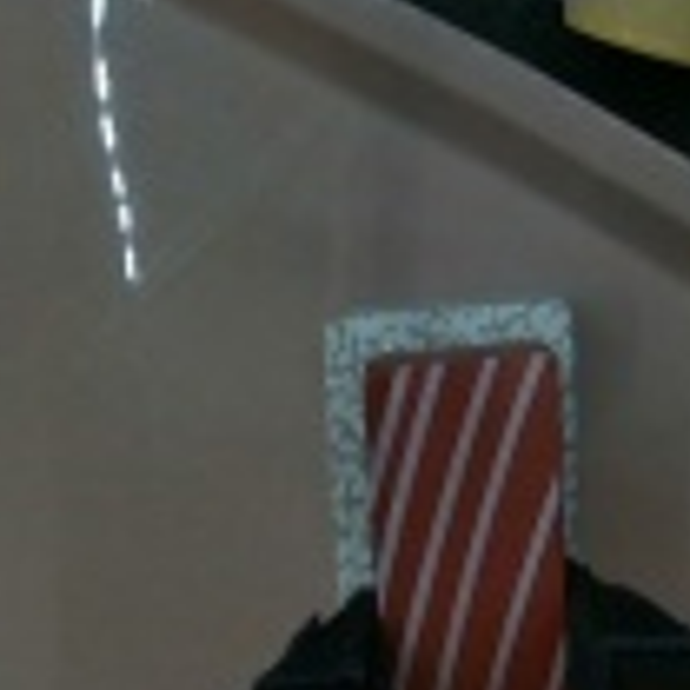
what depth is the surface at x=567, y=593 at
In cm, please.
approximately 13.0 cm
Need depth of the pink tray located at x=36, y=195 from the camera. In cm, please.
approximately 18.1 cm
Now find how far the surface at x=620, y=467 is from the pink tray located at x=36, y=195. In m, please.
approximately 0.102 m
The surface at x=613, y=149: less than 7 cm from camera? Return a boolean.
false
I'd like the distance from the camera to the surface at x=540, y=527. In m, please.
approximately 0.128 m
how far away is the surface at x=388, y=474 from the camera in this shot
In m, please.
approximately 0.130 m
